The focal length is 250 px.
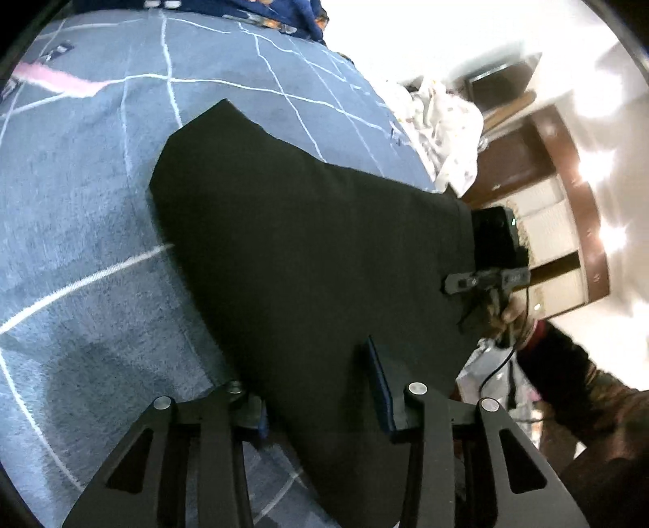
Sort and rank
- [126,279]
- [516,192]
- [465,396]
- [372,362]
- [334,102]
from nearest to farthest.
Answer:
[126,279] → [372,362] → [334,102] → [465,396] → [516,192]

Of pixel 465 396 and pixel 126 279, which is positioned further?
pixel 465 396

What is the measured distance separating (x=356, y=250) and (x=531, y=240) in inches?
161.87

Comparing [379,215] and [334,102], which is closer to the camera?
[379,215]

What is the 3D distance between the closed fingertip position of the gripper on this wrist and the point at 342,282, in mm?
32

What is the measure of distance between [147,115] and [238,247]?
4.23 inches

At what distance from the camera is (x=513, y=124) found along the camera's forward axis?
98.00 inches

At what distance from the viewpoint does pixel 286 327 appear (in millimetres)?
99

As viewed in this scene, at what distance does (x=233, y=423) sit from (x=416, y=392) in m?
0.062

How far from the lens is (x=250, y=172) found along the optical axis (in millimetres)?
104

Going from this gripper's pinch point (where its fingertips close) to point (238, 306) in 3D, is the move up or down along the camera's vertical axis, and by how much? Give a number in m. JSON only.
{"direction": "up", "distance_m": 0.022}

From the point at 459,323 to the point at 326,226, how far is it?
0.584 feet

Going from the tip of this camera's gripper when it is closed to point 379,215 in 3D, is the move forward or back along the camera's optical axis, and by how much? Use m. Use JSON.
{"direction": "forward", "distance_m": 0.040}

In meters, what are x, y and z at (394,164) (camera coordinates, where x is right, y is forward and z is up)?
(0.111, 0.365, 0.177)

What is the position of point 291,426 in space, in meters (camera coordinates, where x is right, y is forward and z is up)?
(-0.014, 0.090, -0.064)

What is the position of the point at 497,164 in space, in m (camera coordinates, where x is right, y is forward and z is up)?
(2.605, 2.840, 1.653)

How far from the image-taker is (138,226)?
0.086 m

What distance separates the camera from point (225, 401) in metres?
0.070

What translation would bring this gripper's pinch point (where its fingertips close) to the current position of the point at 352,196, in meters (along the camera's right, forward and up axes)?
(0.018, 0.026, 0.085)

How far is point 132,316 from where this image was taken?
0.247 ft

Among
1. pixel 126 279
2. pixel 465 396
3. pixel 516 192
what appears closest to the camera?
pixel 126 279

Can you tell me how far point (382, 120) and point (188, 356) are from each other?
0.515 metres

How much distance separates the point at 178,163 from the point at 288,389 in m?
0.109

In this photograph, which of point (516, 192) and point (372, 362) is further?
point (516, 192)

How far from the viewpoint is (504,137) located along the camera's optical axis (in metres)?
2.650

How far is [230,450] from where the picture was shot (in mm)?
50

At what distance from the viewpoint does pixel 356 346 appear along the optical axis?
0.124 m
